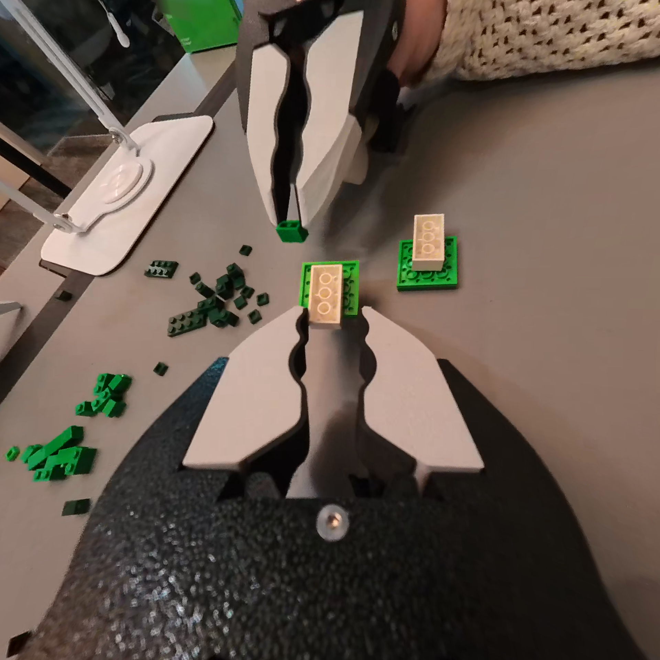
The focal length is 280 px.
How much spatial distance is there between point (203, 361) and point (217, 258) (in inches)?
3.54

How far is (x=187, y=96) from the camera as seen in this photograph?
38.3 cm

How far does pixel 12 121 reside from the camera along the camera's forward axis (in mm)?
2508

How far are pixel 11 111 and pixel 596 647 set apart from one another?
14.174 ft

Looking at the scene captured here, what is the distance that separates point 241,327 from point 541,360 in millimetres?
173

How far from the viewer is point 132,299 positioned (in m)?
0.246

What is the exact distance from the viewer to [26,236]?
2.070 metres

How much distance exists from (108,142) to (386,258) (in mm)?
3140

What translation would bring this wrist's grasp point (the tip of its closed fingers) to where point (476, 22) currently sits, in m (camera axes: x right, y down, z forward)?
(0.091, -0.183, 0.029)

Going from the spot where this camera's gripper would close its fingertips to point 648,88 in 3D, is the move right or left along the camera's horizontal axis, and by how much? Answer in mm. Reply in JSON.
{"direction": "right", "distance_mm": 187}

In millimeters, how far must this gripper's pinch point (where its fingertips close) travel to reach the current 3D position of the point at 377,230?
80

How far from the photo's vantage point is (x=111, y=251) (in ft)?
0.920

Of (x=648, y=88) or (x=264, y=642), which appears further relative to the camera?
(x=648, y=88)

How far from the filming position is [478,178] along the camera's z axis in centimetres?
17.8

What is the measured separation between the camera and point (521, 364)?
130 millimetres

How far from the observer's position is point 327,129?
134mm

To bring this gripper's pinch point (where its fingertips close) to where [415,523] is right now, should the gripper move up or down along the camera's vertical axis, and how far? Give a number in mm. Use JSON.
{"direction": "down", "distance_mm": 44}

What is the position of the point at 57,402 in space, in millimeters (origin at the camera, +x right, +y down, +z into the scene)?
(-220, 58, 223)

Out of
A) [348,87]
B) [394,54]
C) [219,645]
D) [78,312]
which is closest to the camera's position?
[219,645]

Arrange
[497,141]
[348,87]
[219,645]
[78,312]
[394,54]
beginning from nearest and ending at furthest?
[219,645]
[348,87]
[394,54]
[497,141]
[78,312]

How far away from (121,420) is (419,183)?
0.266 meters

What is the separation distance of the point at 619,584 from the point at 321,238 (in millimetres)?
215

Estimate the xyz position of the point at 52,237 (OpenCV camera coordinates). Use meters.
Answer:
(-0.336, -0.112, 0.335)

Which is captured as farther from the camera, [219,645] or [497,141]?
[497,141]

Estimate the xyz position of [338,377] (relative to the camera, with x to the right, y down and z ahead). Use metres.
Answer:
(0.005, 0.027, 0.156)

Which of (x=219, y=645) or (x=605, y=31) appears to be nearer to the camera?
(x=219, y=645)

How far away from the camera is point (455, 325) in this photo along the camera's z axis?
147 mm
